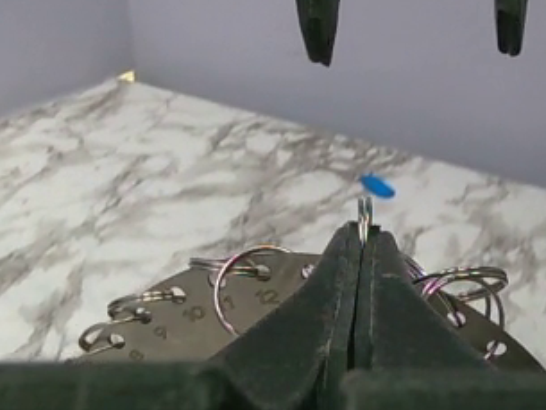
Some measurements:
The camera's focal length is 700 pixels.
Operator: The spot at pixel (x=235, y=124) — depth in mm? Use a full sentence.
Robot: The z-distance from the camera to the spot at pixel (x=235, y=124) is 872 mm.
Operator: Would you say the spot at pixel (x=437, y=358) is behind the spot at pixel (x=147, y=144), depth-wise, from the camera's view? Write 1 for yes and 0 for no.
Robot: 0
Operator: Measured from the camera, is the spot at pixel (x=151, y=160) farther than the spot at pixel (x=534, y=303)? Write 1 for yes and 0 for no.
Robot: 1
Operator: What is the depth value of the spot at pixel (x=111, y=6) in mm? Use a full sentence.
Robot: The spot at pixel (x=111, y=6) has a depth from the camera of 969 mm.
